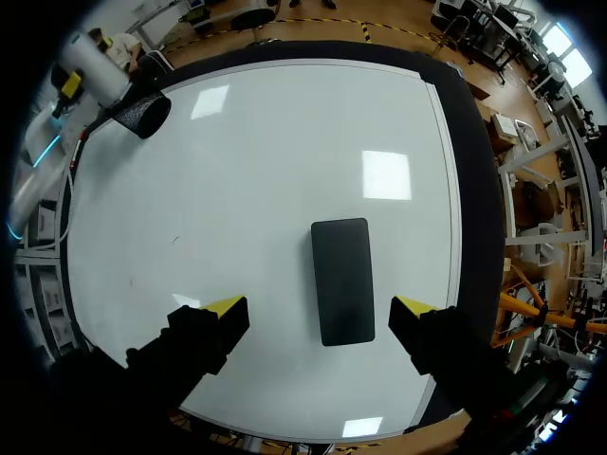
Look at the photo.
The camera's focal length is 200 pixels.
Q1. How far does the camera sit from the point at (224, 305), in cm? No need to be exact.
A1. Roughly 9 centimetres from the viewpoint.

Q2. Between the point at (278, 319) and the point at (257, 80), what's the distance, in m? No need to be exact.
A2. I get 0.31 metres.

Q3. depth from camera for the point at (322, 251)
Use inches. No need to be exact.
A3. 6 inches, roughly.

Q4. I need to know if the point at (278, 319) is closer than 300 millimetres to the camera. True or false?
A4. true

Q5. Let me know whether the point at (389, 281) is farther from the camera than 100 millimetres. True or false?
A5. true

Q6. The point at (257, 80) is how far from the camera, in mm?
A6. I'd estimate 217 millimetres.

